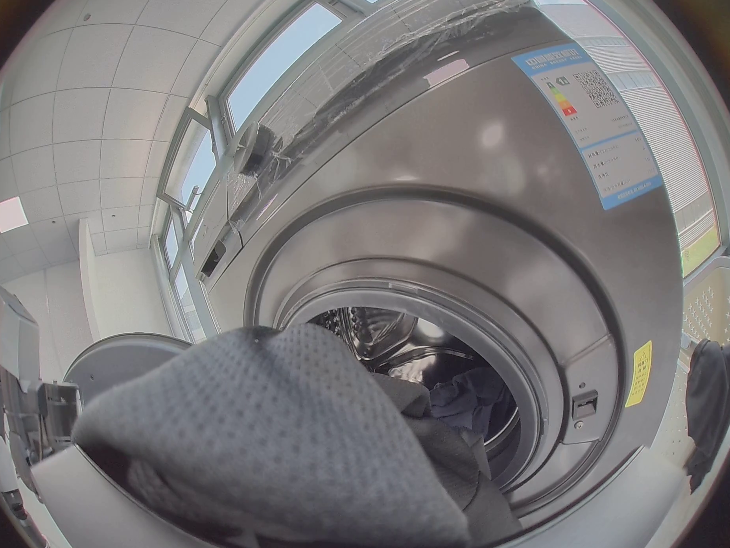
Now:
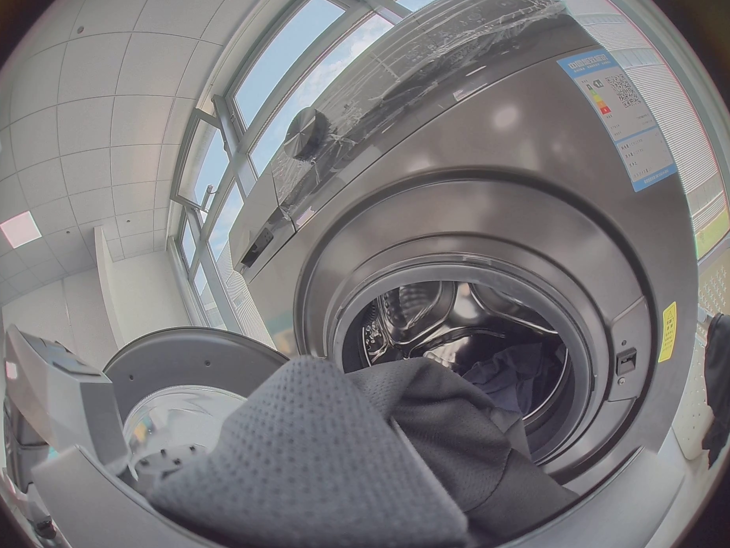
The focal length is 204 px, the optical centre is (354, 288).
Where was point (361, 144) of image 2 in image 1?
[296, 161]
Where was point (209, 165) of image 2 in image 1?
[197, 166]
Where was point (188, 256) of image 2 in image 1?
[171, 256]
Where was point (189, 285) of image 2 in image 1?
[170, 286]
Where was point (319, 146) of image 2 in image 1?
[262, 162]
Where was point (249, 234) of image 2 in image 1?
[208, 244]
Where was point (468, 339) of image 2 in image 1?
[434, 357]
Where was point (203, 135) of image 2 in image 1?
[194, 134]
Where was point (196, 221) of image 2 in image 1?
[181, 220]
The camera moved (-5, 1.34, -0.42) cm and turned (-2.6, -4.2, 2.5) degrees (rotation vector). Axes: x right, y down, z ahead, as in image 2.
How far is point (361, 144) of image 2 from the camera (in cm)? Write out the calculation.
Same point in image 1: (296, 161)
Lens distortion: too large to triangulate
Depth by eye ≈ 16.0 cm
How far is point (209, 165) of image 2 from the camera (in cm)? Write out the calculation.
Same point in image 1: (197, 166)
Lens distortion: too large to triangulate
Depth by eye ≈ 181.3 cm
